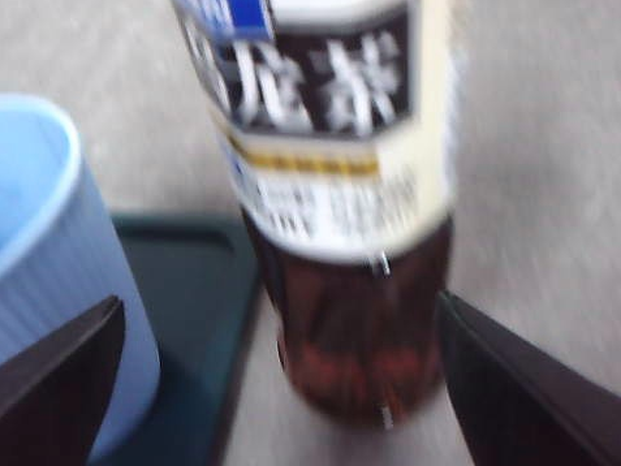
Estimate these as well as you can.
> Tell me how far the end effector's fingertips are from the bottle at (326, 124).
45 millimetres
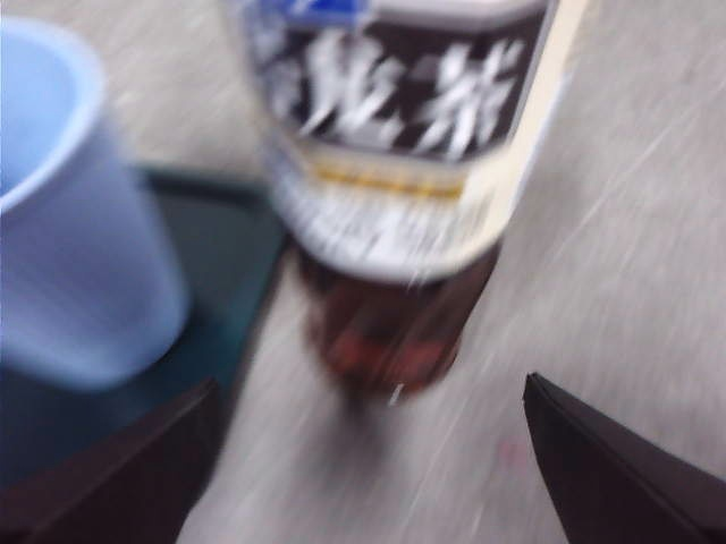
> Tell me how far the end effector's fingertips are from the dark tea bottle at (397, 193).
54 millimetres
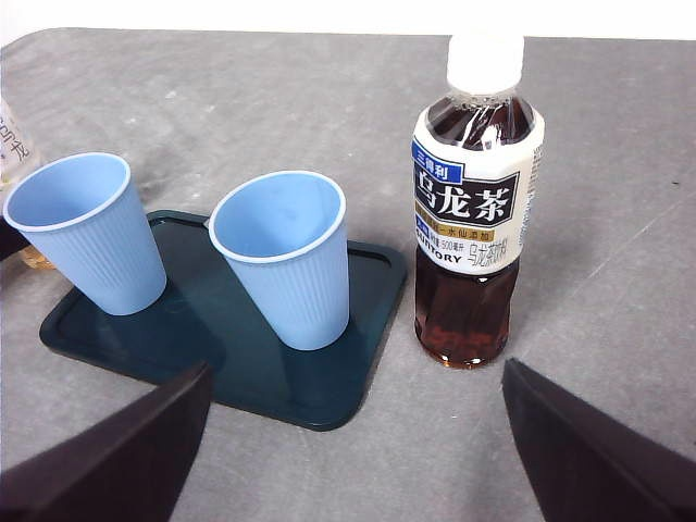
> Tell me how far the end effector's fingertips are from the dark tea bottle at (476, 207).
126 millimetres
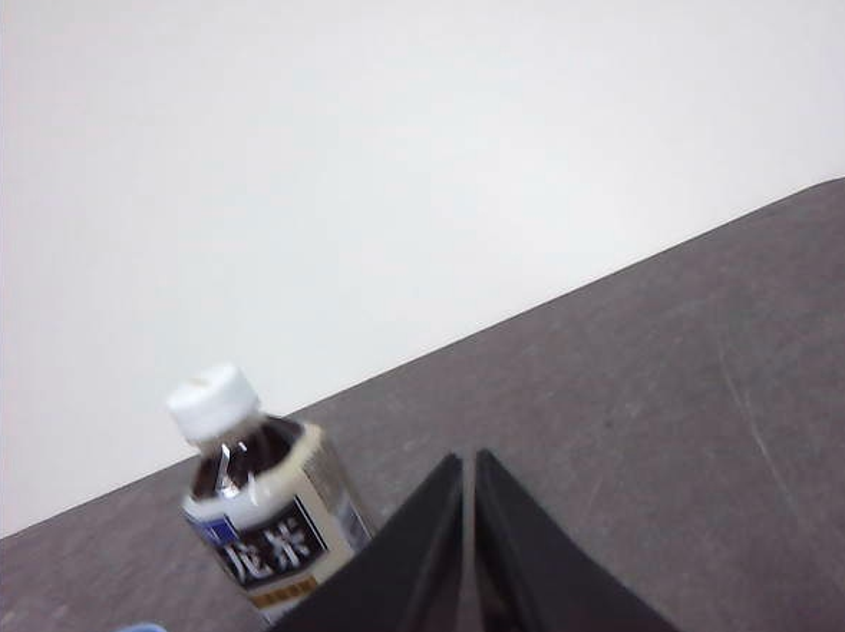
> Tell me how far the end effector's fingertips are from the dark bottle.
134 millimetres
